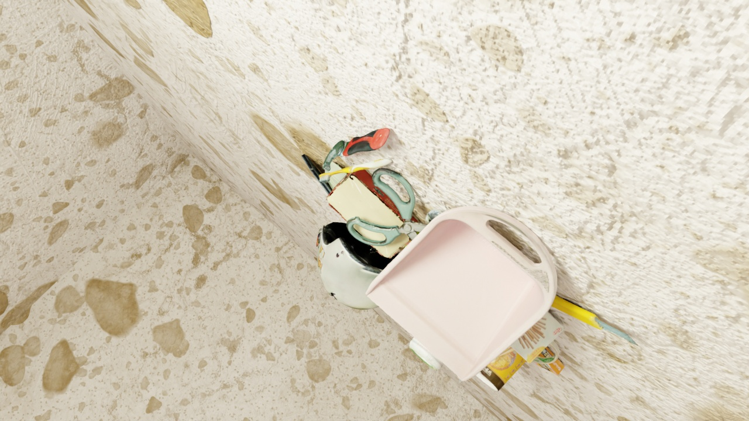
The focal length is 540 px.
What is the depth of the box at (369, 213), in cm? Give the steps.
Opposite edges: (345, 173), (409, 241)
Actual size parallel to the image plane: about 17.5 cm
Size in pixels = sqrt((409 - 345)^2 + (241 - 173)^2) = 93 px
Distance from the camera = focal length * actual size / size in pixels = 540 * 17.5 / 93 = 101.6 cm
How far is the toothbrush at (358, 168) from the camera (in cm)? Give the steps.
Opposite edges: (319, 178), (391, 160)
Actual size parallel to the image plane: about 13.0 cm
Size in pixels = sqrt((391 - 319)^2 + (178 - 160)^2) = 74 px
Distance from the camera = focal length * actual size / size in pixels = 540 * 13.0 / 74 = 94.9 cm
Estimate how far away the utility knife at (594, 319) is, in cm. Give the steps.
Opposite edges: (552, 303), (635, 342)
Actual size parallel to the image plane: about 13.5 cm
Size in pixels = sqrt((635 - 552)^2 + (342 - 303)^2) = 92 px
Distance from the camera = focal length * actual size / size in pixels = 540 * 13.5 / 92 = 79.2 cm
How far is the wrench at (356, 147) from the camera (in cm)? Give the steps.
Opposite edges: (323, 162), (389, 133)
Actual size parallel to the image plane: about 11.9 cm
Size in pixels = sqrt((389 - 323)^2 + (162 - 133)^2) = 72 px
Distance from the camera = focal length * actual size / size in pixels = 540 * 11.9 / 72 = 89.2 cm
